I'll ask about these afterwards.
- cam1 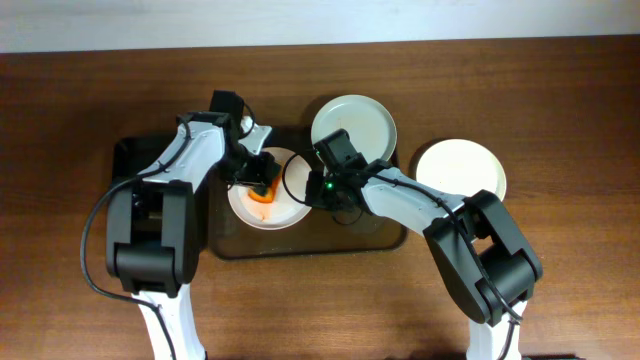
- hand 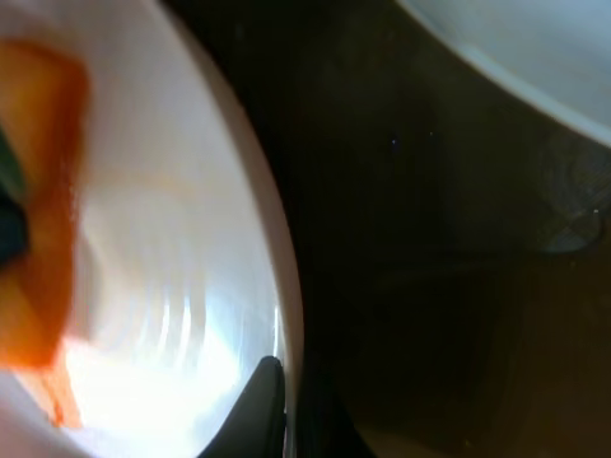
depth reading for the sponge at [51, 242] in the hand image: 5.0 inches
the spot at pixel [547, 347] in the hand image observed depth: 3.0 inches
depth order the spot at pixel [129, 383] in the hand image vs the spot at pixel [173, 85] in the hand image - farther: the spot at pixel [129, 383] in the hand image
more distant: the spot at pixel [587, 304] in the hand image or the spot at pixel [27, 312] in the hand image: the spot at pixel [27, 312] in the hand image
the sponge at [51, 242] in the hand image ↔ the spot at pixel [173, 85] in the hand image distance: 2.7 inches
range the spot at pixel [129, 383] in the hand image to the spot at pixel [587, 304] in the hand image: 5.0 inches
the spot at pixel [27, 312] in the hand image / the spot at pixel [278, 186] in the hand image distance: 3.7 inches
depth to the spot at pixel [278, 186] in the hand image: 3.7 inches
